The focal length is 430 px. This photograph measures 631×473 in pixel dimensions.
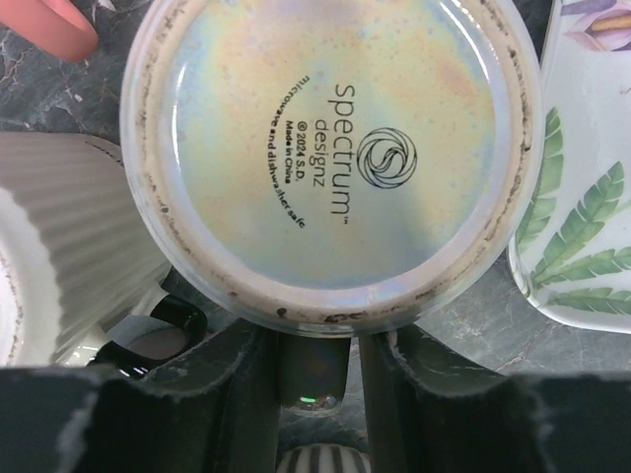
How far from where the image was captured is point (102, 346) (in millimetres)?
142

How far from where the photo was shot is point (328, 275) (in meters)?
0.089

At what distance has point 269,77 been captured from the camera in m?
0.081

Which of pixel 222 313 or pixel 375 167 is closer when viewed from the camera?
pixel 375 167

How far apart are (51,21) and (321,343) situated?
137 millimetres

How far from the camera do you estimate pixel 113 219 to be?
0.499 ft

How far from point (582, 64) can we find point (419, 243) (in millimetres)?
155

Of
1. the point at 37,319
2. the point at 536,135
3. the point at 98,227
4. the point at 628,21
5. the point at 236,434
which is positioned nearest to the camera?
the point at 236,434

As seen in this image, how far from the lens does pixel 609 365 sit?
217mm

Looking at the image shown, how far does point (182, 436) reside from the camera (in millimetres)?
47

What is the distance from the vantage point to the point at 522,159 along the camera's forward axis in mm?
84

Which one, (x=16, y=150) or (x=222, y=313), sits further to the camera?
(x=222, y=313)

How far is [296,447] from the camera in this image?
0.227 meters

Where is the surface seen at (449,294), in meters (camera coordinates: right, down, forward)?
(0.028, 0.012, 0.088)

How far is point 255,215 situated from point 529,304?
0.578 ft

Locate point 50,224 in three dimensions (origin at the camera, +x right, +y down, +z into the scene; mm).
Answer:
(-74, -3, 120)

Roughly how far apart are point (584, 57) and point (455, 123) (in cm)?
14.4

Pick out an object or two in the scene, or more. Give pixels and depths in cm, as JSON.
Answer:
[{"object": "mug", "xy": [326, 148], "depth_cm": 8.4}]
